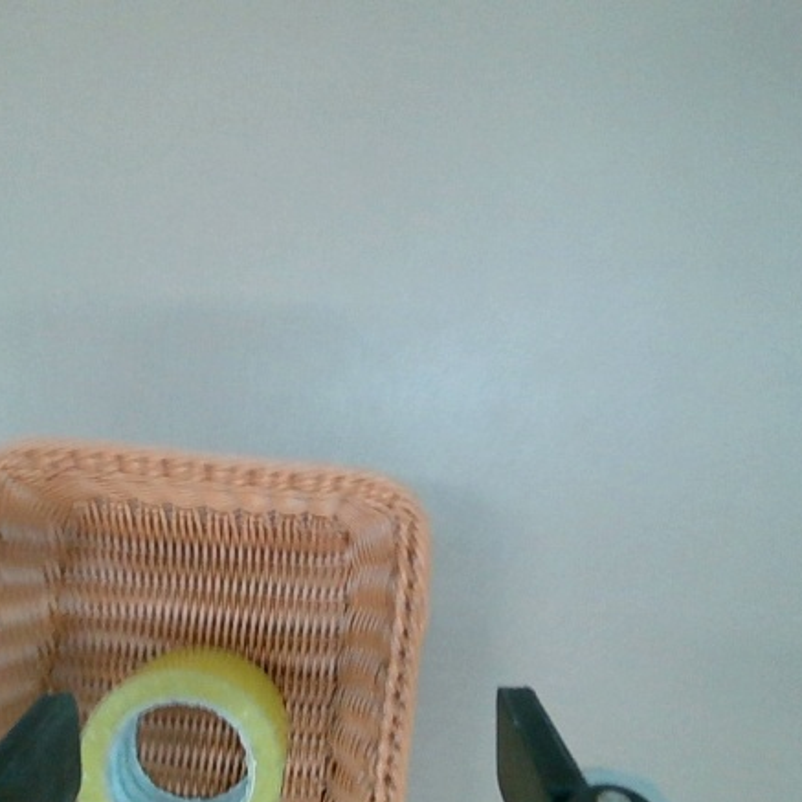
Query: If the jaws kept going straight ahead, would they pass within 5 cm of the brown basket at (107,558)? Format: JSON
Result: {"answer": false}
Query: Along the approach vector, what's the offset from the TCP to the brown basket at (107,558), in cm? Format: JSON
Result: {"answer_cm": 25.7}
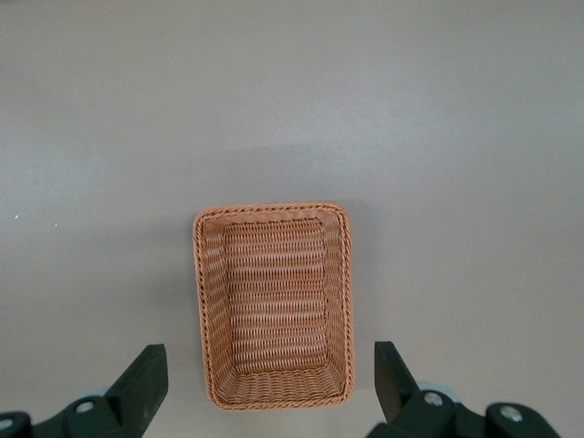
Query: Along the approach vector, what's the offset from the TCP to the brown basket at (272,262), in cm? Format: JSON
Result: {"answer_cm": 44.4}
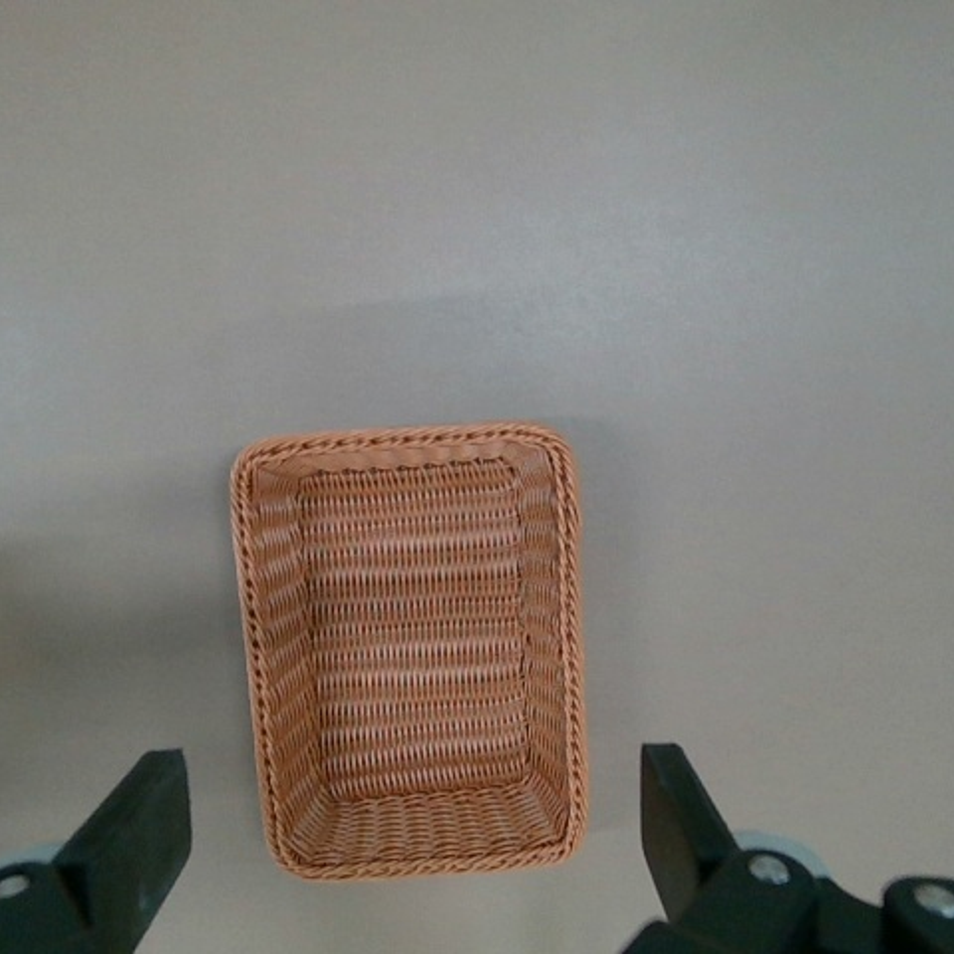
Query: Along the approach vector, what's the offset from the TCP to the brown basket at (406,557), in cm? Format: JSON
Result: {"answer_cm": 44.1}
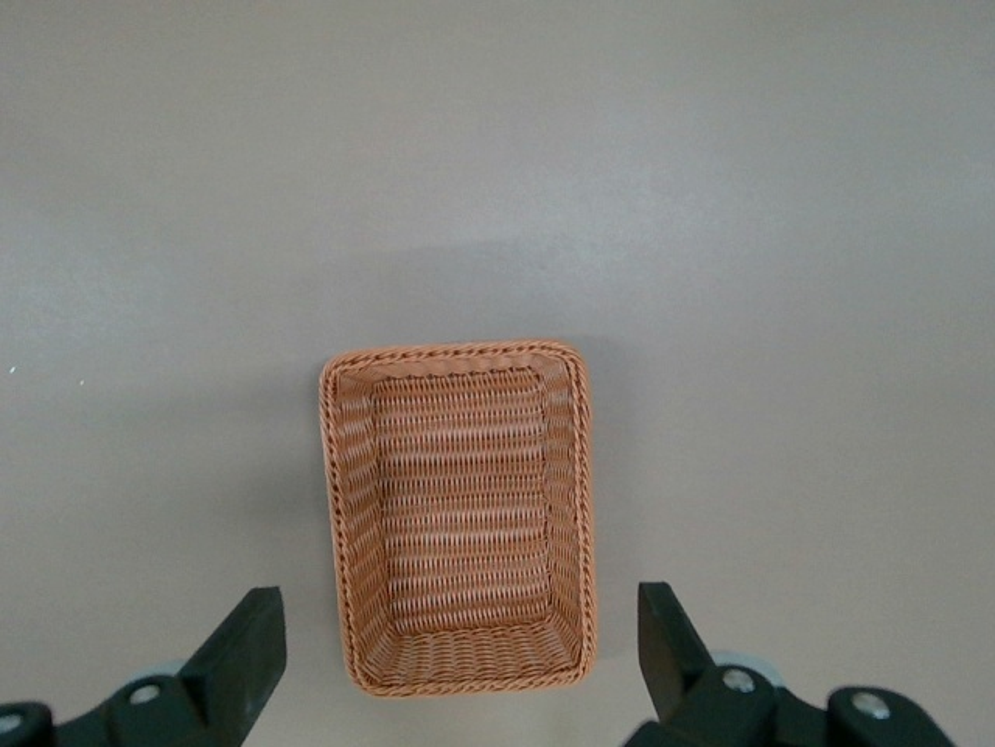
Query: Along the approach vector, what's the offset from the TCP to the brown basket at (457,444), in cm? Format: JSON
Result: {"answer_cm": 44.4}
